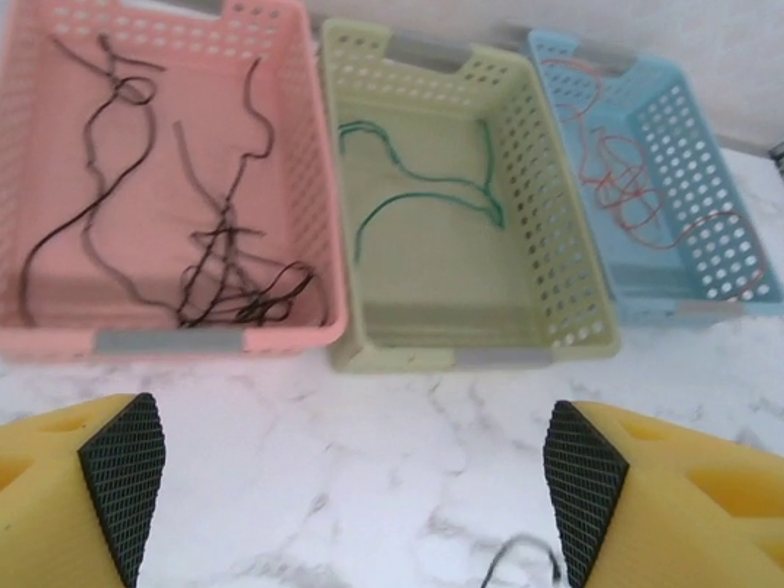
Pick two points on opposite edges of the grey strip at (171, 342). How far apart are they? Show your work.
Real size ≈ 7.7 cm
Endpoints: (95, 342), (242, 342)
Size in the image = 242 − 95 = 147 px
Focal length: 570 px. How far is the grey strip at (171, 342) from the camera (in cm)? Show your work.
Distance from the camera = focal length × real size / size in the image = 570 × 7.7 / 147 = 29.9 cm
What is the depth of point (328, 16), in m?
0.59
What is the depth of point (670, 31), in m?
0.61
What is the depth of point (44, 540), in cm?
6.3
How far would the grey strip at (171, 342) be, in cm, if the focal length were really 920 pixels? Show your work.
Distance from the camera = focal length × real size / size in the image = 920 × 7.7 / 147 = 48.2 cm
